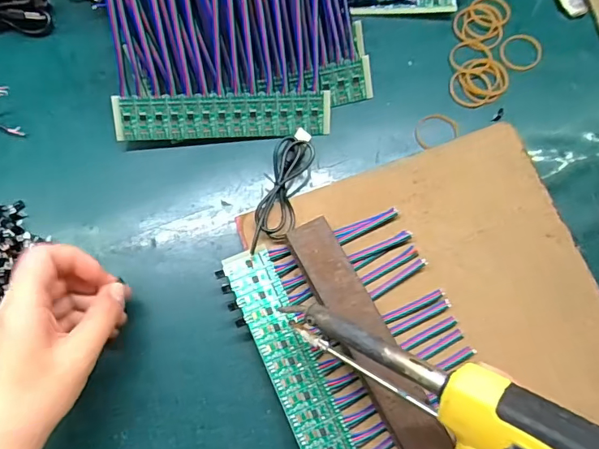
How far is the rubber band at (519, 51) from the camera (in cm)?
38.6
